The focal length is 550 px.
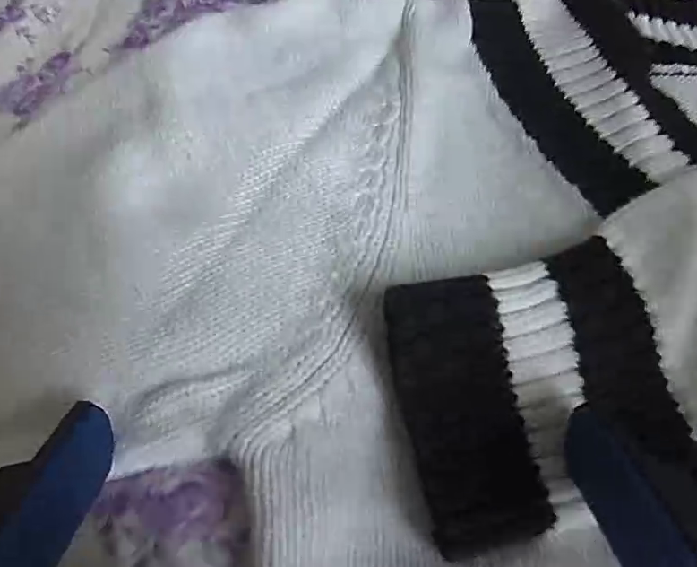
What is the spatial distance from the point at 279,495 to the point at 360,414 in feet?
0.077

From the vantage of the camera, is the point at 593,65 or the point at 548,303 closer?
the point at 548,303

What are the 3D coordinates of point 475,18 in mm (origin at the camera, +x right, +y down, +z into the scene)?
(48, -100, 188)

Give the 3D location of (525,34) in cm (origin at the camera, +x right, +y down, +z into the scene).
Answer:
(6.7, -9.3, 18.6)

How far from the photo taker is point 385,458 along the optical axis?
107 millimetres

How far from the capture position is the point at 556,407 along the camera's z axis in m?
0.110

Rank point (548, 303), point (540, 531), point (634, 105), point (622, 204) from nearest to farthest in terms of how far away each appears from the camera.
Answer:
point (540, 531) → point (548, 303) → point (622, 204) → point (634, 105)

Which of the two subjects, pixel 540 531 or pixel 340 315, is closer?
pixel 540 531

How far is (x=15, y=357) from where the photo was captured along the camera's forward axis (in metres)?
0.128

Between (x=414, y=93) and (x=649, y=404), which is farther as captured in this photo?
(x=414, y=93)

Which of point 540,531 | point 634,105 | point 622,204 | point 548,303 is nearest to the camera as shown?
point 540,531

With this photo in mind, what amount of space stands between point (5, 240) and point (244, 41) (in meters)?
0.103

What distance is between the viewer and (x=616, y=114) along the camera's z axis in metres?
0.161

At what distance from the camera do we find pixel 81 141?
170 mm

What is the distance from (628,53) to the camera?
17.5cm

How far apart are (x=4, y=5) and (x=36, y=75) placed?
0.440 ft

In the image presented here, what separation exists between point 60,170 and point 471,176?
13.2 cm

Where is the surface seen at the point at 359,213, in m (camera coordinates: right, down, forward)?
(0.003, -0.017, 0.137)

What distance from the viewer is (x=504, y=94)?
0.168 metres

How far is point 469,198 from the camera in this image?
0.469ft

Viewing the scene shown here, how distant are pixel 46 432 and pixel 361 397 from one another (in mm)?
75

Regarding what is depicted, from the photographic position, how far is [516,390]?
11.2cm

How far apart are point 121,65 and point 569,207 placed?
16.1 cm
